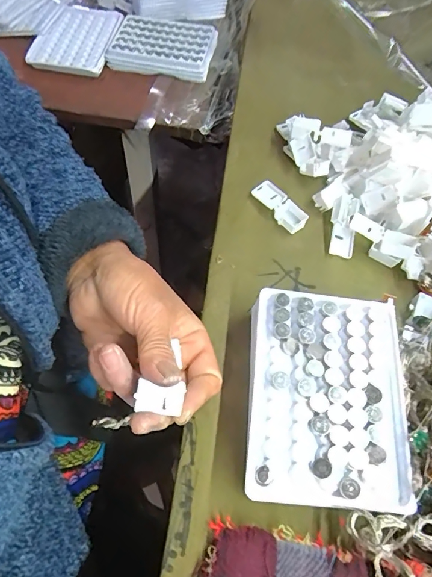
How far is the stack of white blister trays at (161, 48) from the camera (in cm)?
53.3
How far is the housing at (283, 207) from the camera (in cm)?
35.8
